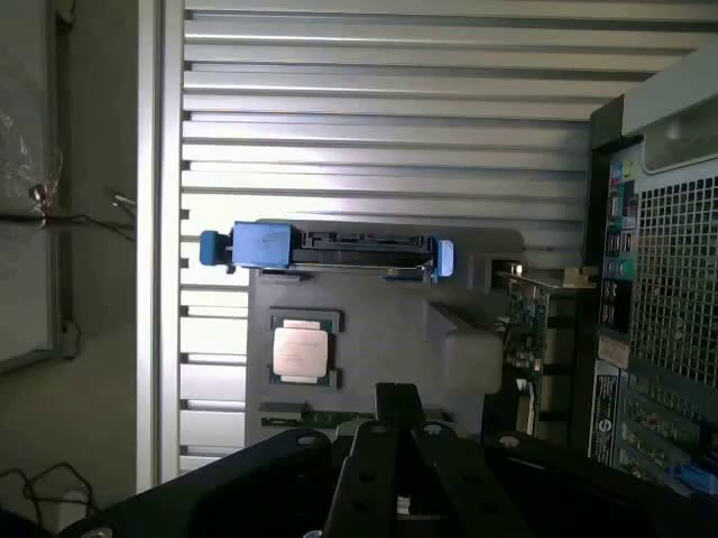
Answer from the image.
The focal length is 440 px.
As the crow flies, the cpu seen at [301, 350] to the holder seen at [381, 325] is 67 millimeters.
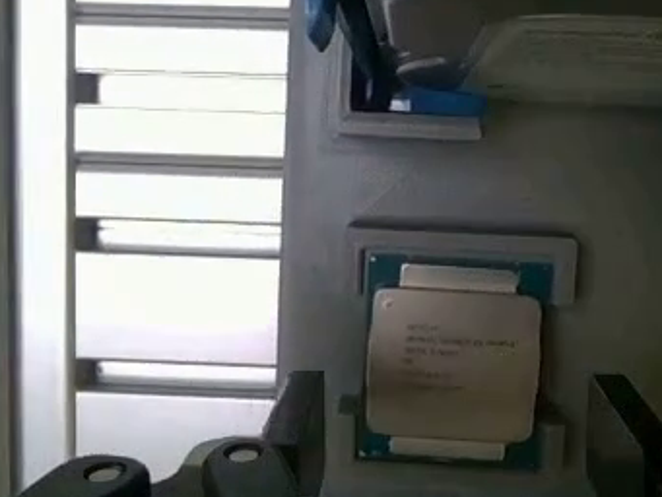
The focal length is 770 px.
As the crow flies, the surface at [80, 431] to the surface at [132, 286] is 45 millimeters.
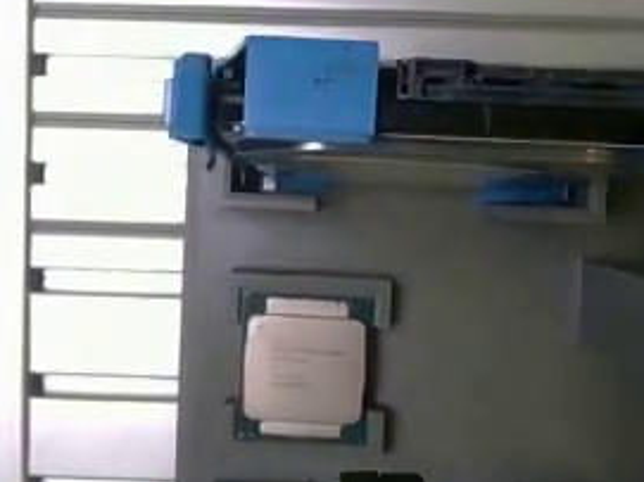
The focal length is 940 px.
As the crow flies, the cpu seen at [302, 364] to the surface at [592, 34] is 159 millimeters.
